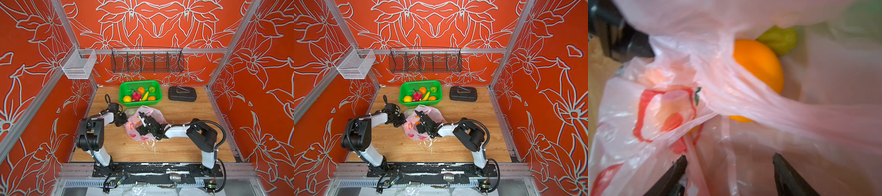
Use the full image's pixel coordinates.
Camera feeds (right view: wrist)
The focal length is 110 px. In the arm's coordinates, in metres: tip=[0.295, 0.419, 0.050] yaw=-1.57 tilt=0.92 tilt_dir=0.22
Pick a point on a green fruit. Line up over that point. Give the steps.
Green fruit: pixel (780, 39)
Where the gripper would land: (737, 157)
Offset right in the image ≈ 0.058 m
Offset up in the image ≈ 0.112 m
Image right, in the arm's axes = (cos(yaw), sin(yaw)) = (cos(-1.57), sin(-1.57)) = (0.001, -1.000)
Image up, in the arm's axes = (-sin(yaw), cos(yaw)) = (1.000, 0.001)
Move = offset right · image right + offset up · image up = 0.058 · (0.001, -1.000) + 0.112 · (1.000, 0.001) = (0.112, -0.058) m
New position = tip + move = (0.295, 0.419) + (0.112, -0.058) = (0.407, 0.361) m
Length of the move = √(0.112² + (-0.058)²) = 0.126 m
Lined up to begin with (within 0.02 m)? 0.126 ≥ 0.02, so no
